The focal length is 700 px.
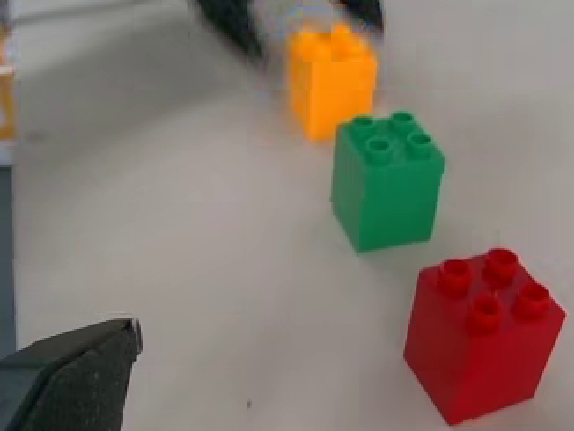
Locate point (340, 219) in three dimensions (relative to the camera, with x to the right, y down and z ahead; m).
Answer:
(0.022, 0.001, 0.280)

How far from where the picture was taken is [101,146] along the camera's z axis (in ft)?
1.072

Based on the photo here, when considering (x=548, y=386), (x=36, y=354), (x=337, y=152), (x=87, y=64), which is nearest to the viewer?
(x=36, y=354)

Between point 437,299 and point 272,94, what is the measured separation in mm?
193

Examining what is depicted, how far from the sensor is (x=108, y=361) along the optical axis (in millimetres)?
92

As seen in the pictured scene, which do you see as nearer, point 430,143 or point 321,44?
point 430,143

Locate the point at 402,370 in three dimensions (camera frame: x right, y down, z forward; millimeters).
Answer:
(38, 50, 221)

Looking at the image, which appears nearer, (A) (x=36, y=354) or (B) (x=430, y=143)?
(A) (x=36, y=354)

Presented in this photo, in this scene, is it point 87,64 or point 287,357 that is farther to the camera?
point 87,64

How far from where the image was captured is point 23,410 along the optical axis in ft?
0.229

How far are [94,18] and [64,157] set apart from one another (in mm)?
146

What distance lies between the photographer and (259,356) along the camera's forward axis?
0.226 m

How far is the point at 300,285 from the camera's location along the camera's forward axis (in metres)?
0.254

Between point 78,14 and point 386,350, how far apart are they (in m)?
0.308

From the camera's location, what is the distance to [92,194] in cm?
29.8

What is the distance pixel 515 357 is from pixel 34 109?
0.855ft

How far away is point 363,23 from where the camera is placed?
383 mm

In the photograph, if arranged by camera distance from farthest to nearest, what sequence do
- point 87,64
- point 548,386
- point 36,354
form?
point 87,64, point 548,386, point 36,354

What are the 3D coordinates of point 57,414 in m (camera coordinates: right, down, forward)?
(-0.024, 0.021, 0.074)

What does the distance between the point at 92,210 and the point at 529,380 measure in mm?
183

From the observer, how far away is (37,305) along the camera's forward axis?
244 millimetres

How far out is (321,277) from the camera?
0.257m

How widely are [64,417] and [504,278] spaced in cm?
15.2
